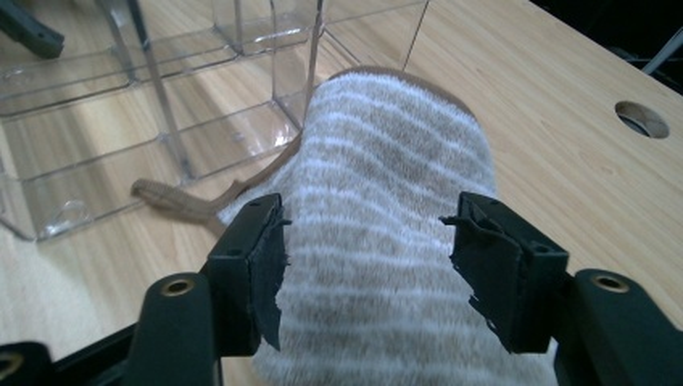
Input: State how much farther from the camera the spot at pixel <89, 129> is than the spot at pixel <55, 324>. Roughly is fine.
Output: 6 centimeters
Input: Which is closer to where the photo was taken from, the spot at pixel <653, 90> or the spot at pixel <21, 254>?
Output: the spot at pixel <21, 254>
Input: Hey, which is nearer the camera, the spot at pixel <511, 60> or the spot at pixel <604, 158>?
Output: the spot at pixel <604, 158>
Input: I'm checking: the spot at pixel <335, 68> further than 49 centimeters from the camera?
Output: nope
